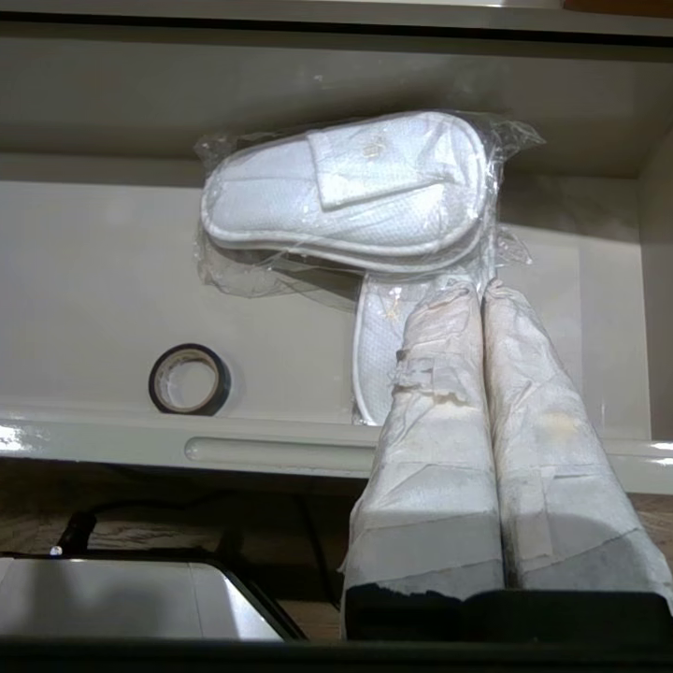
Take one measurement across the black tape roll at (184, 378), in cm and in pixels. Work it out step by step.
Real size ≈ 6.7 cm
Endpoints: (150, 377), (230, 381)
Size in pixels = √((230 − 150)² + (381 − 377)²) = 80 px
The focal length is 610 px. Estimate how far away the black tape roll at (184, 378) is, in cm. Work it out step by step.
Depth = focal length × real size / size in pixels = 610 × 6.7 / 80 = 51.1 cm
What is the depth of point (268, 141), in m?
0.515
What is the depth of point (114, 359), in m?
0.512
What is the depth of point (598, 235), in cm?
54.2
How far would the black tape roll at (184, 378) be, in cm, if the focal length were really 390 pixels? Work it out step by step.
Depth = focal length × real size / size in pixels = 390 × 6.7 / 80 = 32.7 cm
